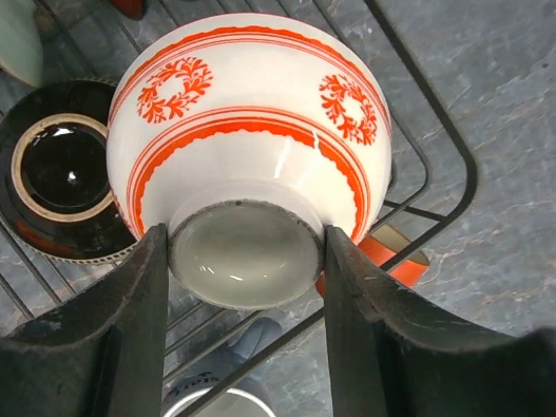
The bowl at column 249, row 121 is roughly 0.083 meters across.
